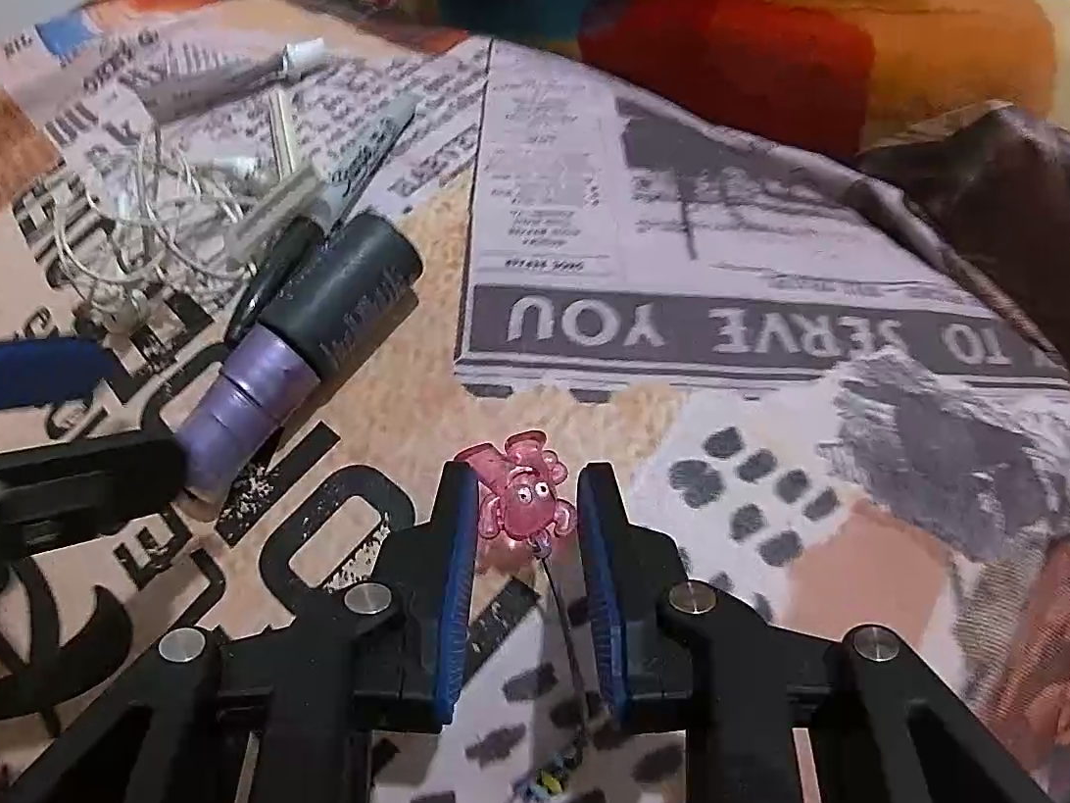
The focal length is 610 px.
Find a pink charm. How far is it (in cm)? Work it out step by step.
Pixel: (522, 500)
Edge pixels: (505, 440), (532, 558)
Apparent span = sqrt((532 - 505)**2 + (558 - 440)**2) = 121 px
Actual span ~ 2.9 cm
Depth = focal length * actual span / apparent span = 610 * 2.9 / 121 = 14.6 cm
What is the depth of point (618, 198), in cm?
20.3
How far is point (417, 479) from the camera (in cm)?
14.6
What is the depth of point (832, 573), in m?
0.125
